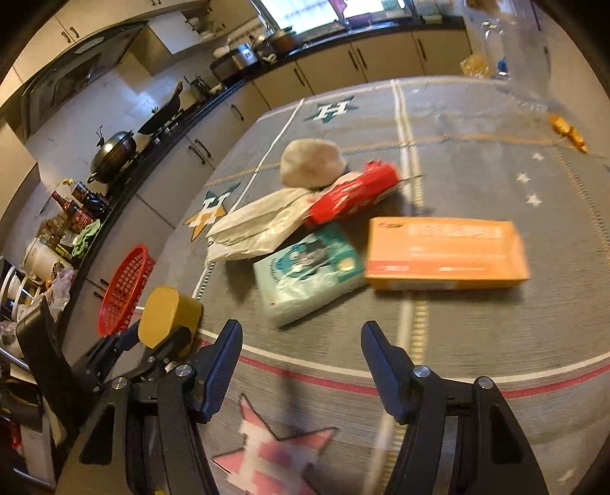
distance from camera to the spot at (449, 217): 15.5 cm.
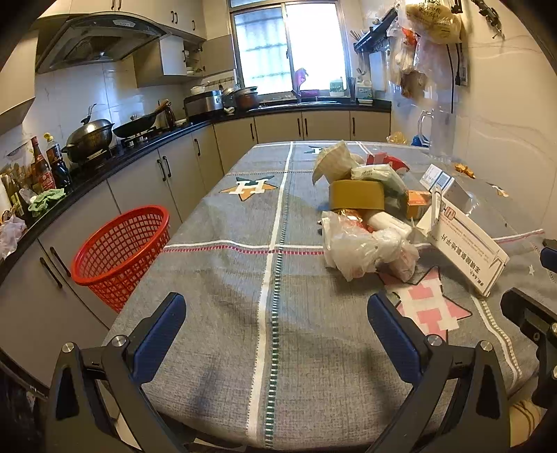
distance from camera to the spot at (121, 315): 16.1 cm.
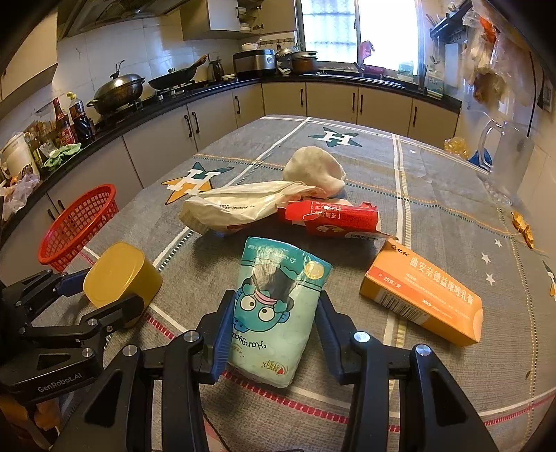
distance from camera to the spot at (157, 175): 87.5 cm.
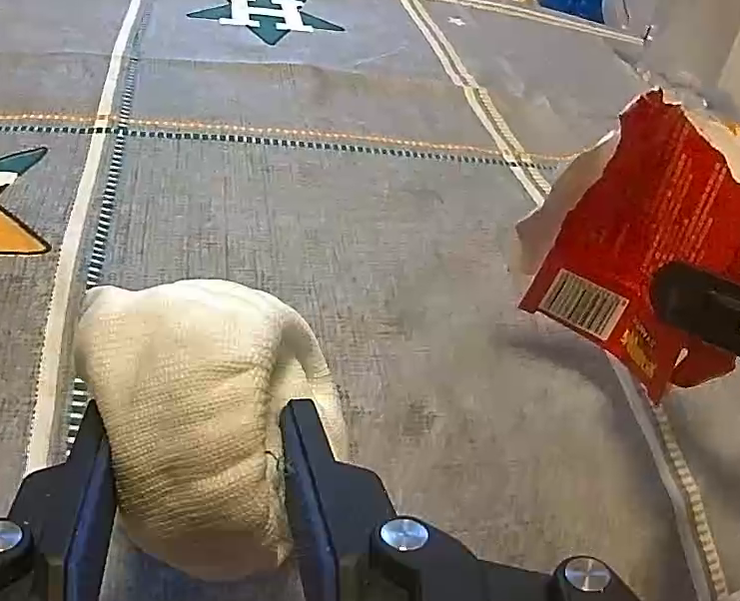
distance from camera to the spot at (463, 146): 31.2 cm.
